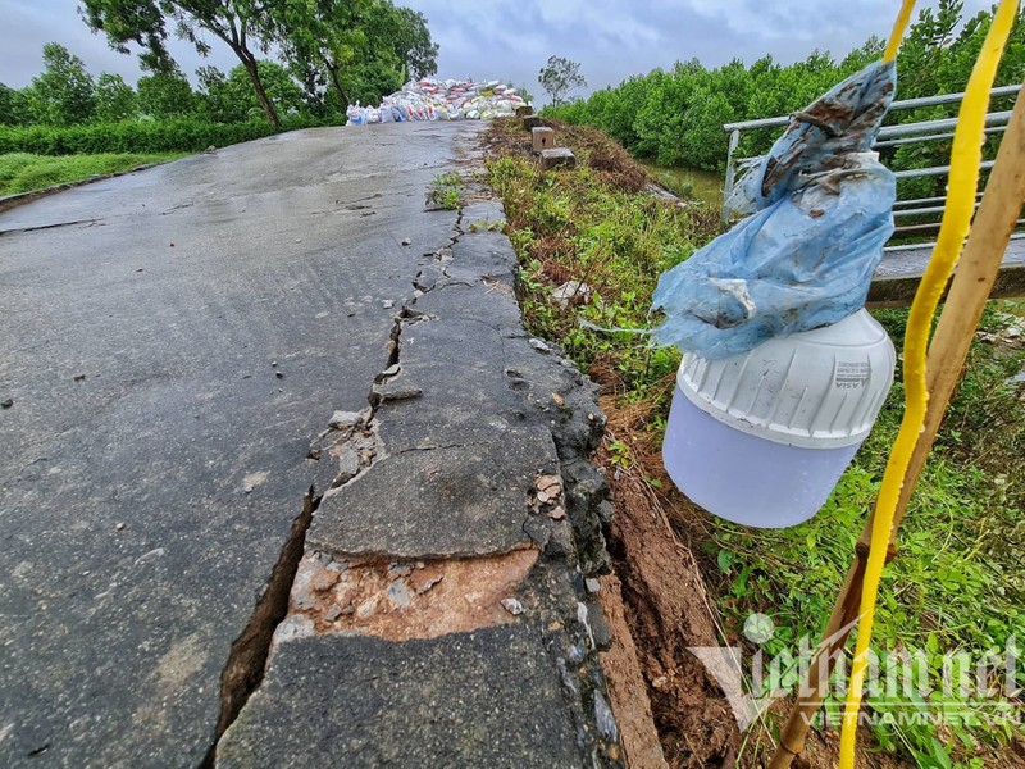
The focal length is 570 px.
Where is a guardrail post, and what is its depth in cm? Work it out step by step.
Location: (729, 172)
Opposite edges: (723, 223), (734, 128)
Apparent size = √((734 − 723)² + (223 − 128)²) = 96 px
Physical size ≈ 71.1 cm
Depth = focal length × physical size ÷ apparent size = 570 × 71.1 ÷ 96 = 422.2 cm
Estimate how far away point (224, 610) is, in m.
1.765
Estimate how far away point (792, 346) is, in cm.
198.9
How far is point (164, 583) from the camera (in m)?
1.813
